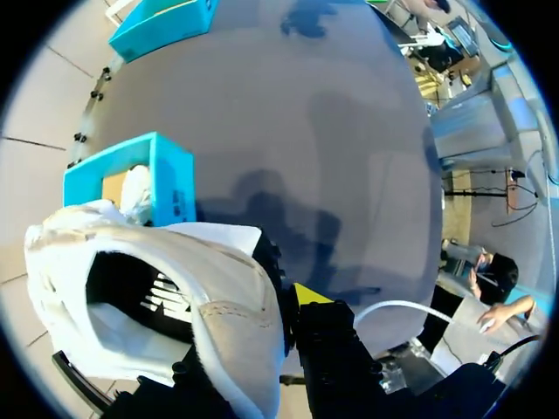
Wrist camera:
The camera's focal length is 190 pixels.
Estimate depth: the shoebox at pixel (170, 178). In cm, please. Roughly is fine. Estimated at 24 centimetres.
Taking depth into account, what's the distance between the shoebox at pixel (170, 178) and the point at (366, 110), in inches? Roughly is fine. Around 17 inches, point to point.
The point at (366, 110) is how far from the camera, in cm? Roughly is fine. Roughly 35 centimetres.
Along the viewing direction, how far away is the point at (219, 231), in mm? 113 millimetres.
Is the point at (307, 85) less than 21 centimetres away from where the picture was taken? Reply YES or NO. NO
